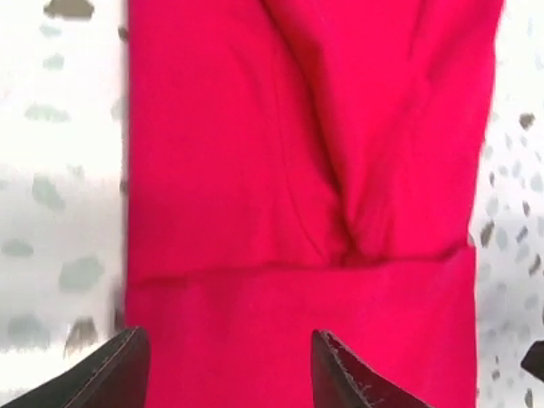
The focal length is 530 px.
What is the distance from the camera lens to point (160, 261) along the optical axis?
0.23 metres

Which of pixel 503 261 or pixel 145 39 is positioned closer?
pixel 145 39

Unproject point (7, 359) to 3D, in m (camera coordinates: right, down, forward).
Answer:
(-0.103, 0.060, 0.196)

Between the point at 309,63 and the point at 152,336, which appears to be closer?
the point at 152,336

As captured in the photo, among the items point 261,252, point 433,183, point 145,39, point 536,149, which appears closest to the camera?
point 145,39

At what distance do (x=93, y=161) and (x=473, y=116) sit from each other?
0.781 ft

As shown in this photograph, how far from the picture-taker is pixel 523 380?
0.41m

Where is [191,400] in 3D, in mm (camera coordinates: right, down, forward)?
(-37, 91, 233)

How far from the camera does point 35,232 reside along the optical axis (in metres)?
0.20

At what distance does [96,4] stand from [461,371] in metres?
0.31

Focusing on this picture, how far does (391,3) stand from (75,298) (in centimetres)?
22.6

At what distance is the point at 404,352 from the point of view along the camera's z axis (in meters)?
0.31

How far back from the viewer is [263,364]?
0.26 meters

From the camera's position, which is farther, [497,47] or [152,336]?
[497,47]

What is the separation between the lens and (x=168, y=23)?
227 millimetres

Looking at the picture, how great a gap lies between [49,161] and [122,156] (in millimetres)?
30

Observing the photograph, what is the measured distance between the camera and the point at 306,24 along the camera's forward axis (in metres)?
0.25

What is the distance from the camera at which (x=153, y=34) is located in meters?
0.22

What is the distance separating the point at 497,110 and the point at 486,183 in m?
0.05

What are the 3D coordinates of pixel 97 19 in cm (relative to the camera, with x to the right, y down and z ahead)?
(-7.0, -7.4, 21.5)

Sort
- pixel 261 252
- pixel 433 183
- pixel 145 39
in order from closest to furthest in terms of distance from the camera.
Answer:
pixel 145 39
pixel 261 252
pixel 433 183

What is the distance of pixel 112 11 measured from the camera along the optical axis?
0.22 m

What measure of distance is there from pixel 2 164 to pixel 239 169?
10.1 cm
